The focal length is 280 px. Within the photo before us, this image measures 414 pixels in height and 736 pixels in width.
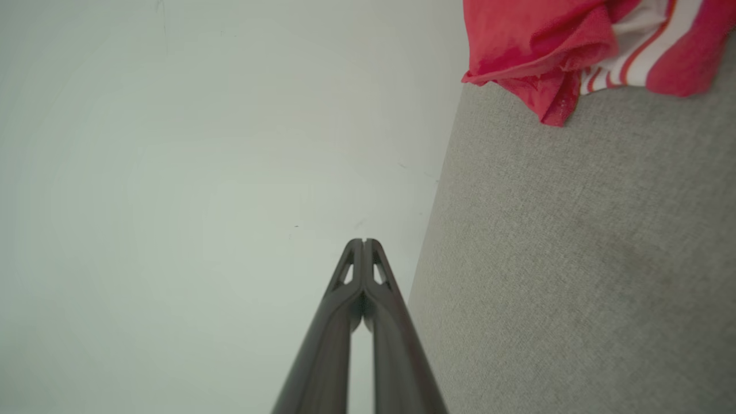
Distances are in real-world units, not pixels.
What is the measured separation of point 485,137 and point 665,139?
165mm

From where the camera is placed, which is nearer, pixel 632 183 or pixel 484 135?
pixel 632 183

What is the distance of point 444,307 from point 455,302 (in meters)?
0.041

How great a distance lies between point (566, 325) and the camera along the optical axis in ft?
0.504

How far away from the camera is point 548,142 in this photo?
17.9 centimetres

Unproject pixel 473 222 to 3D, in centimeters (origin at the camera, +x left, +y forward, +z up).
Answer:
(-10.4, 27.6, 0.8)

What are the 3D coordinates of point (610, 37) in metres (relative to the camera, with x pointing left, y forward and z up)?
(-0.100, 0.110, 0.079)

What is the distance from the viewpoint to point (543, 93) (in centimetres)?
16.9

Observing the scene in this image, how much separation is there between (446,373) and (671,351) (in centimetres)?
24.7

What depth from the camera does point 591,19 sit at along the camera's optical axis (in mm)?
114

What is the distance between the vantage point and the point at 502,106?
0.787ft

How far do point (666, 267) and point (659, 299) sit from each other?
1.3 cm

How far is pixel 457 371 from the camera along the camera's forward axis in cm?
29.0

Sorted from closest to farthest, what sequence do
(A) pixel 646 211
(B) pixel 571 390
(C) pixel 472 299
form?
(A) pixel 646 211, (B) pixel 571 390, (C) pixel 472 299

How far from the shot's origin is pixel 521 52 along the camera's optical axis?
14.7 cm

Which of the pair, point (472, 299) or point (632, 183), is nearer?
point (632, 183)

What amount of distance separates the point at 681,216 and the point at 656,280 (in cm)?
2.7

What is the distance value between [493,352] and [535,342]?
54mm

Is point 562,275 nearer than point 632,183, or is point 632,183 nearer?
point 632,183

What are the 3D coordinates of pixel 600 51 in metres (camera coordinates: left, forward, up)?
(-0.102, 0.119, 0.079)

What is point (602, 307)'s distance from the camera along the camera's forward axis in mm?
134

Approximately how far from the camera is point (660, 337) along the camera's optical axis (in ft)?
0.352

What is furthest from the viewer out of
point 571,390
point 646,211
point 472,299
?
point 472,299
